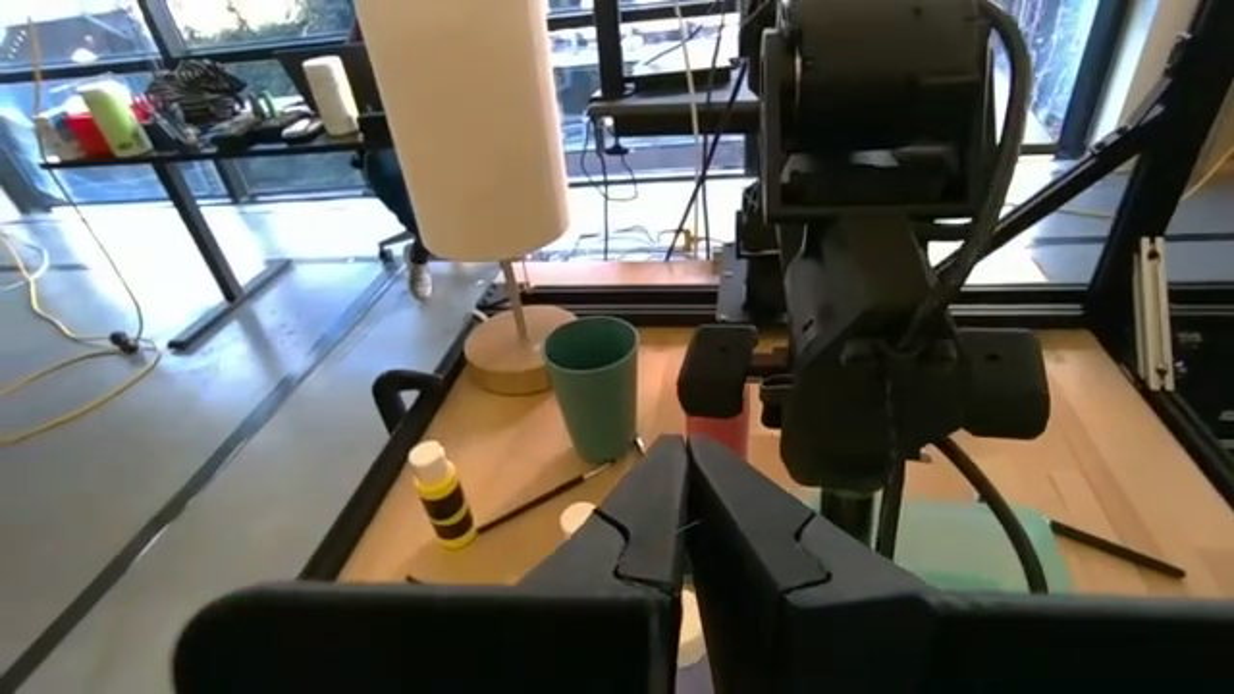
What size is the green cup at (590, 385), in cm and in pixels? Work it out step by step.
True size ≈ 13.4 cm
Edge pixels: (590, 319), (590, 461)
Size in pixels = 461 - 319 = 142 px
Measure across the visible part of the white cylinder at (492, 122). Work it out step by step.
True size ≈ 14.9 cm
Edge pixels: (391, 135), (558, 115)
Size in pixels = √((558 - 391)² + (135 - 115)²) = 168 px
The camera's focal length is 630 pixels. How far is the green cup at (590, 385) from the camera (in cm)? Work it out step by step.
Depth = focal length × true size / size in pixels = 630 × 13.4 / 142 = 59.5 cm
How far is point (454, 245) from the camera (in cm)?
59.7
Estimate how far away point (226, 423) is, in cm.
212.3
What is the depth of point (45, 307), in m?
2.938
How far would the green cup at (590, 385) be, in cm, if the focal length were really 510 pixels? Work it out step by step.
Depth = focal length × true size / size in pixels = 510 × 13.4 / 142 = 48.1 cm
